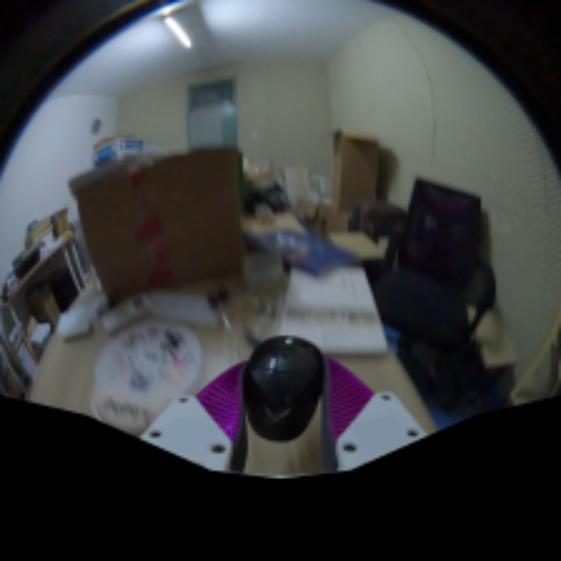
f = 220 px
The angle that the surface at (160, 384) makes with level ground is 2 degrees.
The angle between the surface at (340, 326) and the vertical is 87 degrees.
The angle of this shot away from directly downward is 58 degrees.
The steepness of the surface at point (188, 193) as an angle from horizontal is 90 degrees.
